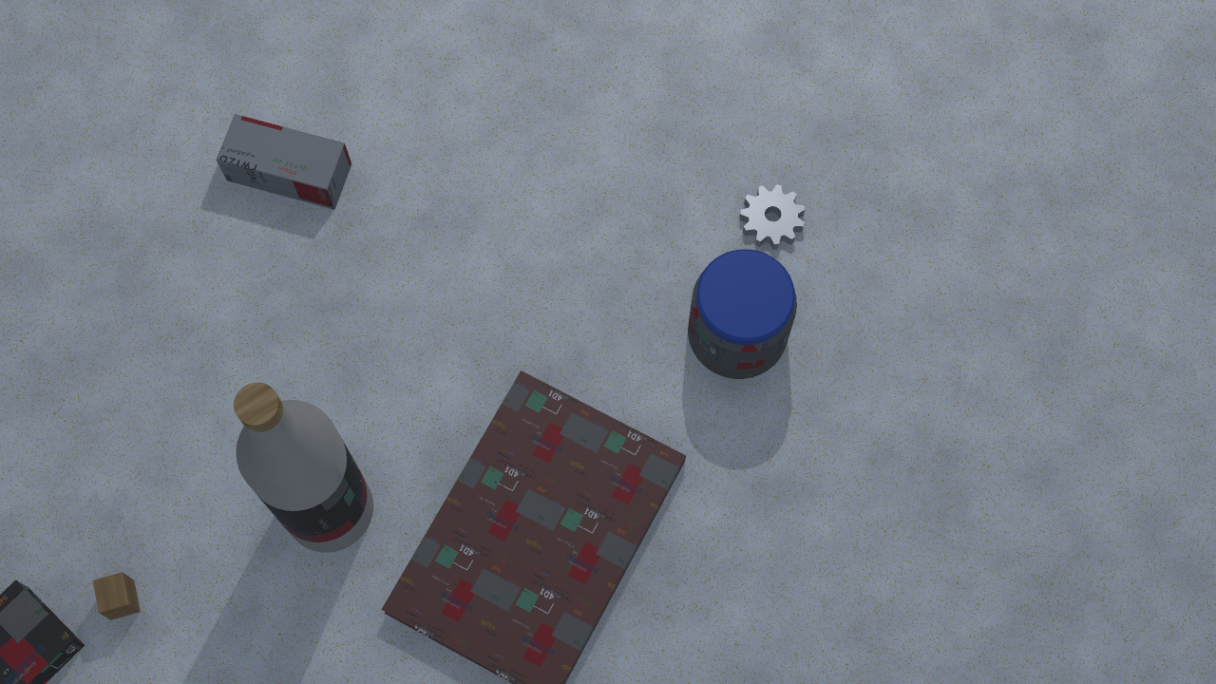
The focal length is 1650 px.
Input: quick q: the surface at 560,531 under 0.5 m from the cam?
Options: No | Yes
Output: No
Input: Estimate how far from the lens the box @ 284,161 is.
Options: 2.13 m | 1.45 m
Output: 1.45 m
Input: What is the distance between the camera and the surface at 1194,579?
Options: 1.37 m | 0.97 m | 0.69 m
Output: 1.37 m
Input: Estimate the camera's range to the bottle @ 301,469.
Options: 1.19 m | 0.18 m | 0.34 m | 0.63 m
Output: 1.19 m
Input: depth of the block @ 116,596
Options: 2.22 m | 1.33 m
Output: 1.33 m
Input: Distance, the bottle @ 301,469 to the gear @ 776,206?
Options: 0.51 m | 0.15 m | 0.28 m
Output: 0.51 m
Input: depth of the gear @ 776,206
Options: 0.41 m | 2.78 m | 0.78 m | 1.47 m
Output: 1.47 m
